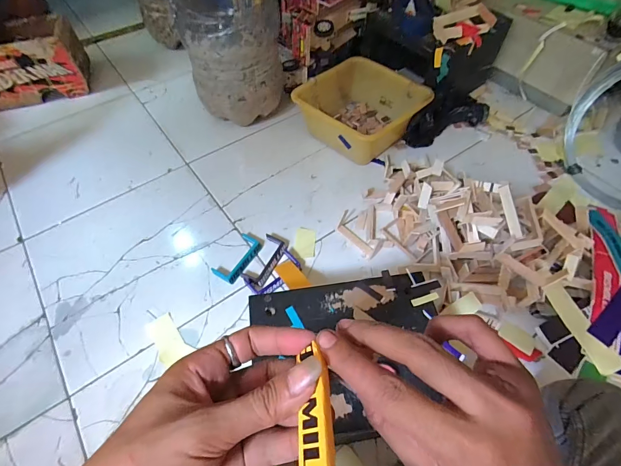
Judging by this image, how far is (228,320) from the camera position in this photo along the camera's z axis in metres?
0.649

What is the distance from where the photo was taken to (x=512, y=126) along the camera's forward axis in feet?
3.006

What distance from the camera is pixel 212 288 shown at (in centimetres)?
69.1

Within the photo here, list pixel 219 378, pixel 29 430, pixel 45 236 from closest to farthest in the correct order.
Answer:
1. pixel 219 378
2. pixel 29 430
3. pixel 45 236

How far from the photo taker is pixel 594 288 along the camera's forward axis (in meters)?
0.623

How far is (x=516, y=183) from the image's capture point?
2.670 feet

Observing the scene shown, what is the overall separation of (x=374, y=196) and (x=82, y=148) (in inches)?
30.50

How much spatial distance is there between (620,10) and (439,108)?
39.8 cm

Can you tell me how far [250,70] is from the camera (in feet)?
2.689

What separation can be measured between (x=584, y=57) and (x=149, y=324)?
3.496ft

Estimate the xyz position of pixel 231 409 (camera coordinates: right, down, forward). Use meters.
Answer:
(-0.040, 0.090, 0.178)

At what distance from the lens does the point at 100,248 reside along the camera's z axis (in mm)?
743

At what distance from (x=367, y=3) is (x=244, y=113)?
1.426 ft

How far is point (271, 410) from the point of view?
183 mm

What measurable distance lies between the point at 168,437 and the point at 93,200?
31.63 inches

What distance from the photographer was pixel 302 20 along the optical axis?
83.1cm

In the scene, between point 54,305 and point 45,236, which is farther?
point 45,236

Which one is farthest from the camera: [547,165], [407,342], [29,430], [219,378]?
[547,165]

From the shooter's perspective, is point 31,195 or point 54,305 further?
point 31,195

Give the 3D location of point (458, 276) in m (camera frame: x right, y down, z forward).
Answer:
(0.282, 0.083, 0.666)

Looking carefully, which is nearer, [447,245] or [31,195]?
[447,245]

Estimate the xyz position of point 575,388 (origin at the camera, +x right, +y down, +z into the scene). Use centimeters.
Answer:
(35.4, 20.8, 46.8)

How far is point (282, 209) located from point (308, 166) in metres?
0.149
